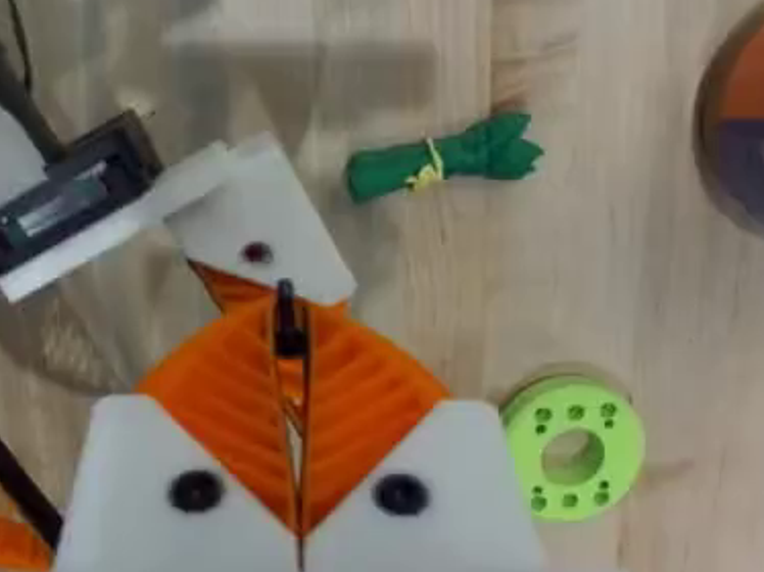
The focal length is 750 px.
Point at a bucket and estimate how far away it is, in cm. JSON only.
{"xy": [760, 101], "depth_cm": 34.2}
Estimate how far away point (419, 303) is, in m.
0.421
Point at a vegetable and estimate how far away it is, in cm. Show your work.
Pixel: (446, 160)
Endpoints: (344, 173), (534, 141)
Size in pixels = sqrt((534 - 344)^2 + (173 - 141)^2) = 193 px
True size ≈ 9.6 cm
Distance = focal length * true size / size in pixels = 750 * 9.6 / 193 = 37.3 cm
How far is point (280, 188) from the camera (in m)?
0.215
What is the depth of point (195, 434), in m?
0.155
